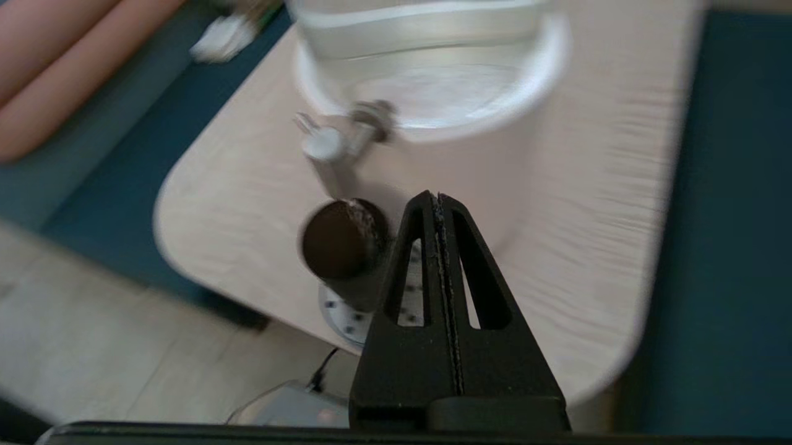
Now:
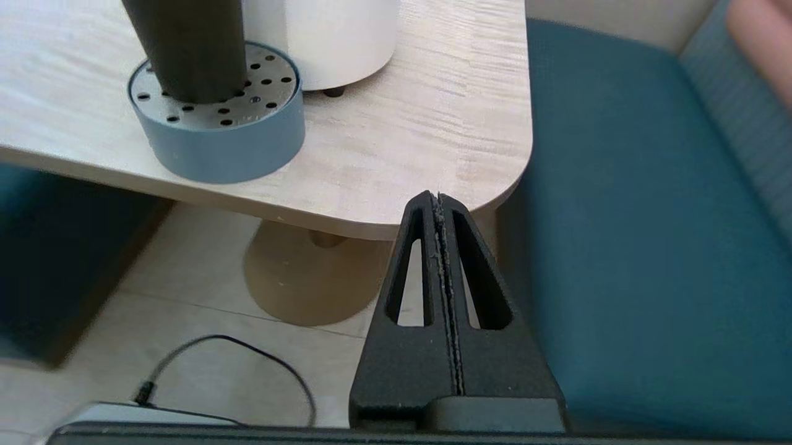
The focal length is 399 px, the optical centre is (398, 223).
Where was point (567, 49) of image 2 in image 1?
[762, 54]
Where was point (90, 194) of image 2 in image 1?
hidden
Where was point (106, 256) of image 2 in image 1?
hidden
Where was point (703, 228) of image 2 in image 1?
out of view
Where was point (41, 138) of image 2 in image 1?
[270, 301]
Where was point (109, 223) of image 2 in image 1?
hidden
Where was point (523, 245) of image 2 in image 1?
[651, 311]
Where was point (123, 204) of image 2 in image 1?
hidden
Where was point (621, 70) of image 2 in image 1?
out of view
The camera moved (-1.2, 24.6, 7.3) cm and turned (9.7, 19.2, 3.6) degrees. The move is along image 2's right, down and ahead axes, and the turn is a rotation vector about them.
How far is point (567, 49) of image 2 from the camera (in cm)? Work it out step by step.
Same point in image 1: (762, 54)
Lens distortion: small
Without the rotation = (762, 54) rotated by (-9.7, -19.2, -3.6) degrees = (552, 140)
Disparity in y = 140 - 49 = 91 px
Pixels from centre = 140 - 223 = -83 px
Depth = (focal length × move down - pixels from centre × move ahead) / disparity = (399 × 24.6 - (-83) × 7.3) / 91 = (9815.4 - (-605.9)) / 91 = 10421.3 / 91 = 114.5 cm
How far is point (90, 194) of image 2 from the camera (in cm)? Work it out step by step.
Same point in image 1: hidden, so can't triangulate
Estimated depth ≈ 80.2 cm
